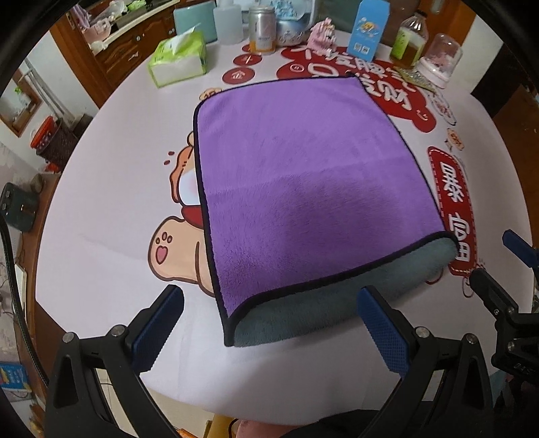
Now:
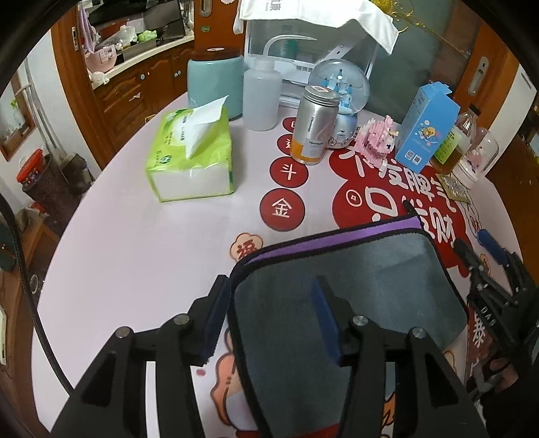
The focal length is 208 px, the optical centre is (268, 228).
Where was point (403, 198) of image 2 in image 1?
[347, 71]
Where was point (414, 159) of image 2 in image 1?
[362, 49]
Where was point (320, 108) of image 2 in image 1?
[261, 15]
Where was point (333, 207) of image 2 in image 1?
[277, 72]
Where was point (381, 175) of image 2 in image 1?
[328, 59]
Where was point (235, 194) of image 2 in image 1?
[207, 74]
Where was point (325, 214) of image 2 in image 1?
[270, 75]
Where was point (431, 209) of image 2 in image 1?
[380, 81]
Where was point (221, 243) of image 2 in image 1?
[195, 95]
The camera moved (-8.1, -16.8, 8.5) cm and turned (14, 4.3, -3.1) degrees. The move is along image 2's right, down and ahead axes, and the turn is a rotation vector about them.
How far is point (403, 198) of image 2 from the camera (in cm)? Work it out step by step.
Match in image 1: (347, 71)
Lens distortion: too large to triangulate
Estimated depth ≈ 29.3 cm
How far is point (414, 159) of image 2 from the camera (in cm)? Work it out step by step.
Match in image 1: (362, 49)
Lens distortion: too large to triangulate
Estimated depth ≈ 31.7 cm
